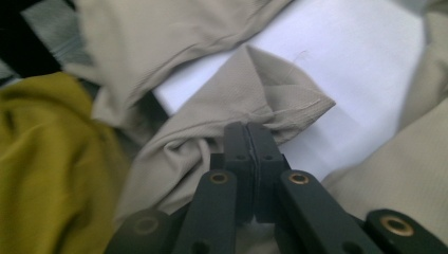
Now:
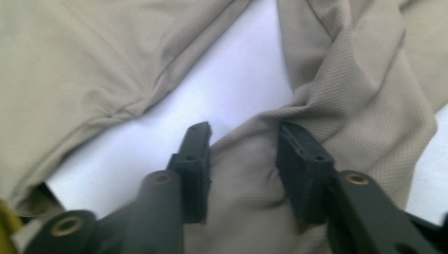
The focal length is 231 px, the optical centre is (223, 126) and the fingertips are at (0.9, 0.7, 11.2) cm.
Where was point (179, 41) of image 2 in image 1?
out of view
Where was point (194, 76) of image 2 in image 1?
[281, 21]
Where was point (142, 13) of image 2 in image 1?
out of view
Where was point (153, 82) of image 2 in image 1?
[245, 21]
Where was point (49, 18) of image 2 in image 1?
out of view
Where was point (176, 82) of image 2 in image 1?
[264, 24]
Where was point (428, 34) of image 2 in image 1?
out of view
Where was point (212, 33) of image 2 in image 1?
out of view
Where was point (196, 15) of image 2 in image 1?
out of view
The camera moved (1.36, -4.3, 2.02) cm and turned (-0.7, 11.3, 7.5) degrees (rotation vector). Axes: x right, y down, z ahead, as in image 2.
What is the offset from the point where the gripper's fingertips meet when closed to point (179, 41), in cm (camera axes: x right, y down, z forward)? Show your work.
Same point in image 1: out of view, so can't triangulate
Depth ~ 12.9 cm
Right of the camera = (x - centre x) * depth / focal length = (179 - 223) * 12.9 / 231 = -2.5 cm
Down from the camera = (y - centre y) * depth / focal length = (41 - 126) * 12.9 / 231 = -4.7 cm
From the fingertips = (right, down, depth) - fingertips = (-2.5, -4.7, 12.9) - (0.9, 0.7, 11.2) = (-3.4, -5.4, 1.7) cm
Between the fingers? no
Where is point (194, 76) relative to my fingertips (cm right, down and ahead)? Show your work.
Same point in image 1: (281, 21)
Lens distortion: small
Corrected for the turn = (281, 21) rotated by (0.7, -11.3, -7.5) degrees = (221, 16)
Parallax in y = 16 - 76 = -60 px
Pixels from centre = 16 - 126 = -110 px
Depth = (focal length * move down - pixels from centre * move ahead) / parallax = (231 * (-4.3) - (-110) * 2.02) / (-60) = (-993.3 - (-222.2)) / (-60) = -771.1 / (-60) = 12.9 cm
Right of the camera = (x - centre x) * depth / focal length = (194 - 223) * 12.9 / 231 = -1.6 cm
Down from the camera = (y - centre y) * depth / focal length = (76 - 126) * 12.9 / 231 = -2.8 cm
From the fingertips = (right, down, depth) - fingertips = (-1.6, -2.8, 12.9) - (0.9, 0.7, 11.2) = (-2.5, -3.5, 1.7) cm
Between the fingers? no
